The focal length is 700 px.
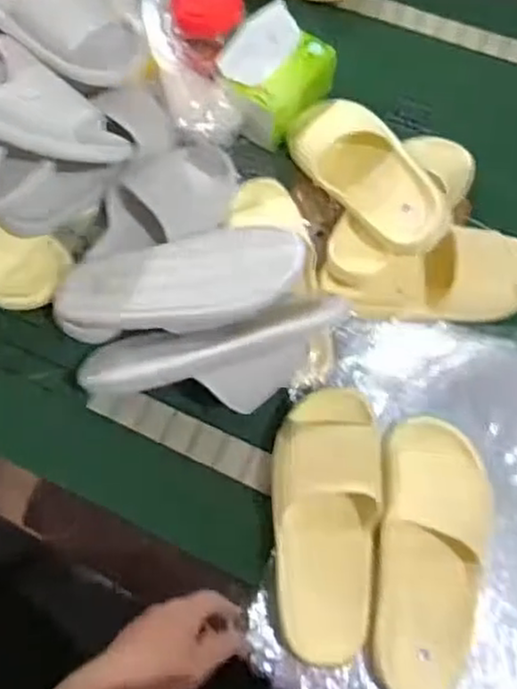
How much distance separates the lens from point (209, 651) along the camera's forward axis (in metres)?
0.552

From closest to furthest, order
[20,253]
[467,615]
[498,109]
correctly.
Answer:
1. [467,615]
2. [20,253]
3. [498,109]

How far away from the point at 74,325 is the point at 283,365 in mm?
232

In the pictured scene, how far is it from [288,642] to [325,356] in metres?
0.270

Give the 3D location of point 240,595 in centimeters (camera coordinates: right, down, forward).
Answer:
(-1.9, 23.7, 71.3)

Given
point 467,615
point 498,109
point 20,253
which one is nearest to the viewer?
point 467,615

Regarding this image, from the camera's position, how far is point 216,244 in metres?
0.711

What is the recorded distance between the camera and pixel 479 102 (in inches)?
35.81

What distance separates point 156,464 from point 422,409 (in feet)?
0.933

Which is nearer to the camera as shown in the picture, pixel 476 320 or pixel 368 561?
pixel 368 561

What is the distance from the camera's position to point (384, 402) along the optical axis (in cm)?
74.7

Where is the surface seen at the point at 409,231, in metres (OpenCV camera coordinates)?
(0.160, -0.123, 0.746)

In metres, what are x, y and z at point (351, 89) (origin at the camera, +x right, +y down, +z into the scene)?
(0.134, -0.369, 0.980)

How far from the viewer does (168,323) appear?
0.733 meters

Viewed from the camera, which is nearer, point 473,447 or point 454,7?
point 473,447

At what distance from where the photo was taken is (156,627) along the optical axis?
1.762 feet

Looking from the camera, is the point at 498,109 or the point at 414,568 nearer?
the point at 414,568

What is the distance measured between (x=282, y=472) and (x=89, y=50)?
0.491 metres

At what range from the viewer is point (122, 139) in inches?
29.41

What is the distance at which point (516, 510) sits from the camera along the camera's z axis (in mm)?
713

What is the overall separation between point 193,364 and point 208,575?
207 mm

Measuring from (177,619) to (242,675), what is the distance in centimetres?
18.7

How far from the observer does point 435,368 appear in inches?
29.79
